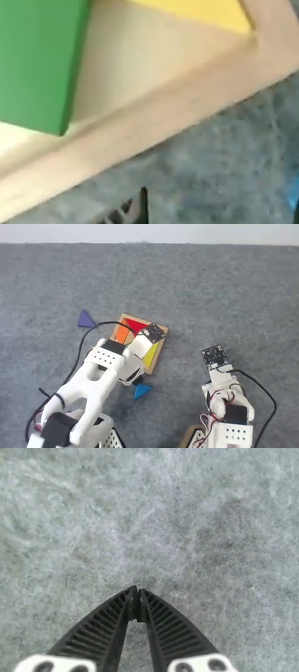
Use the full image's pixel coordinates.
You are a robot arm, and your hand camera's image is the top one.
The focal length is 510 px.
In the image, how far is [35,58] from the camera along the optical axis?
0.123 metres

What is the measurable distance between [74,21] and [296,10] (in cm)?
5.3

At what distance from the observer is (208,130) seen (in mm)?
135

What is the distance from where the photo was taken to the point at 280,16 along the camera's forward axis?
11.5cm

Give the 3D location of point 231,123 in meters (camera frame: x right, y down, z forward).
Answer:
(0.022, 0.003, 0.134)

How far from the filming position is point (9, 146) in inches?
5.51

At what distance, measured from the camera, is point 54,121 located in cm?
12.7

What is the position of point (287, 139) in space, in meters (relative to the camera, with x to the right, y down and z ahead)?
(0.037, 0.007, 0.134)

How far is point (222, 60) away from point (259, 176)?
36 mm

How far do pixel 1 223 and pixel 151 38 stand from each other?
0.212 feet

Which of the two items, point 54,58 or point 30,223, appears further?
point 30,223

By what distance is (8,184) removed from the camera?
0.451 feet

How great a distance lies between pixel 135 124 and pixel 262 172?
0.126 feet

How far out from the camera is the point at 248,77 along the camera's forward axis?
0.119 meters

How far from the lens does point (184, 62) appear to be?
12.8 centimetres

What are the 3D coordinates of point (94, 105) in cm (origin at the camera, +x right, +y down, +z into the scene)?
(-1.4, -0.2, 13.4)

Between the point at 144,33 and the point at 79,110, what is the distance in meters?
0.027

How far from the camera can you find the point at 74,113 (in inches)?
5.33

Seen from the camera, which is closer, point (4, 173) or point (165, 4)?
point (165, 4)

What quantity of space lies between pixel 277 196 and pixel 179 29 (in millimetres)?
54
